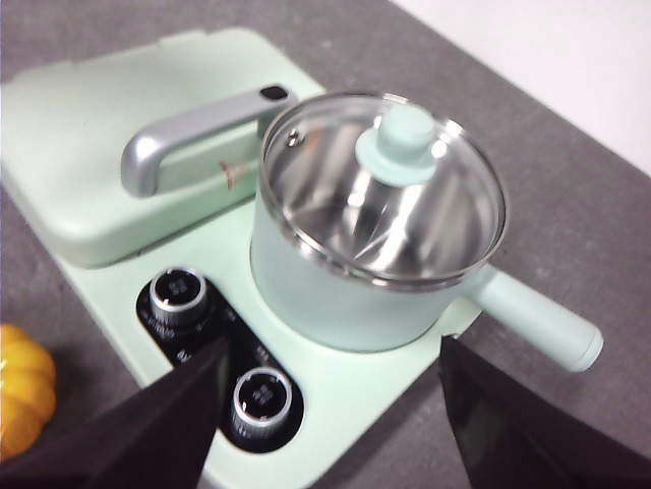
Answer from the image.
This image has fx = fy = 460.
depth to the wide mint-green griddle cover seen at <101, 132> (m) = 0.330
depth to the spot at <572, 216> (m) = 0.535
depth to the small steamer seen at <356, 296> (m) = 0.253
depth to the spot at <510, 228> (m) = 0.499
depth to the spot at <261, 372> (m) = 0.266
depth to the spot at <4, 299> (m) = 0.333
